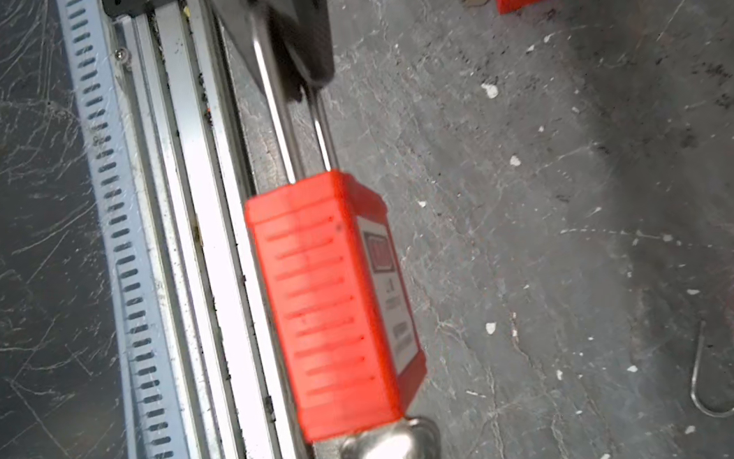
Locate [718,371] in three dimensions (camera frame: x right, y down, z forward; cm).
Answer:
(23.2, 8.7, 28.9)

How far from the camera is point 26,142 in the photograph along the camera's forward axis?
43.8 cm

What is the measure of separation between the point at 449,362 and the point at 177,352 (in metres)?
0.22

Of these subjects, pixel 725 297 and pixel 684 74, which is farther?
pixel 684 74

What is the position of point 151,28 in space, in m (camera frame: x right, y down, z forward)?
(-0.179, -0.155, 0.428)

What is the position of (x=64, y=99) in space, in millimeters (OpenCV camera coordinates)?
(-257, -101, 434)

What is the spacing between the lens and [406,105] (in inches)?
14.26

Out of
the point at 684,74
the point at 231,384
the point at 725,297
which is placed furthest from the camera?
the point at 231,384

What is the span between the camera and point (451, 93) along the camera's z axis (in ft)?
1.17

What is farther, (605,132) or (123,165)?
(123,165)

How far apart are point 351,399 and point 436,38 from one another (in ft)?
1.07

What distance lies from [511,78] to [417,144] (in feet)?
0.26

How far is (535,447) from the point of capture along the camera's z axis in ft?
1.01

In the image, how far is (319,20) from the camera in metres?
0.12

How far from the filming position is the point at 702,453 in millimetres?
284

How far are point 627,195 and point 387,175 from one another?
0.553 feet

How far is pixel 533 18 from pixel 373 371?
0.33 metres

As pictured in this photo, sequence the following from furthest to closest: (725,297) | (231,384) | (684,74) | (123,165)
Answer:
1. (123,165)
2. (231,384)
3. (684,74)
4. (725,297)

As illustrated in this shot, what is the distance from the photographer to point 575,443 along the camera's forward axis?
0.30m

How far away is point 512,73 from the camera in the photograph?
1.137 feet

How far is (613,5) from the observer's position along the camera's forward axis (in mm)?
336

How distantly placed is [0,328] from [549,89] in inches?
19.18

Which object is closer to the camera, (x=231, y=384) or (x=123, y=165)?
(x=231, y=384)
